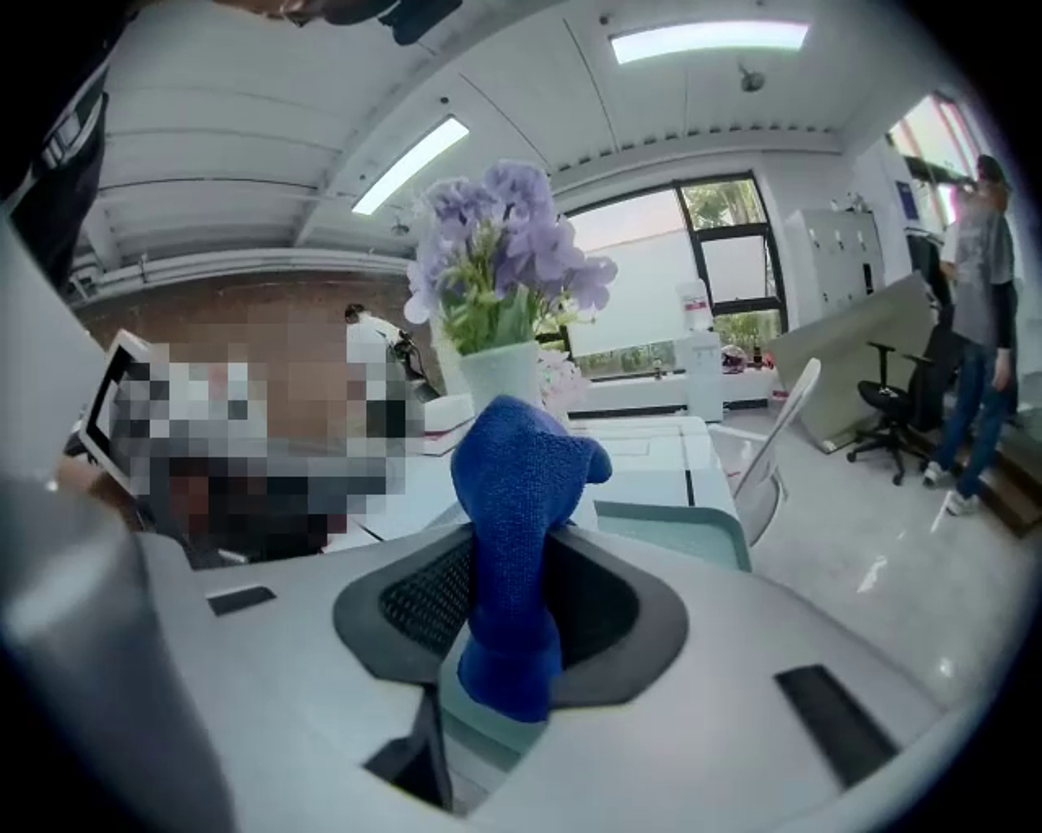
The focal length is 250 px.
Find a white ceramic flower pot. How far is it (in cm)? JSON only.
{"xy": [494, 371], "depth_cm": 15.2}
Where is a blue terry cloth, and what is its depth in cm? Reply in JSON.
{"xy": [518, 469], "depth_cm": 9.2}
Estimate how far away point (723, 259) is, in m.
1.945
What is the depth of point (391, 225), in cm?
243.2
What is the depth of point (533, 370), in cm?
16.5
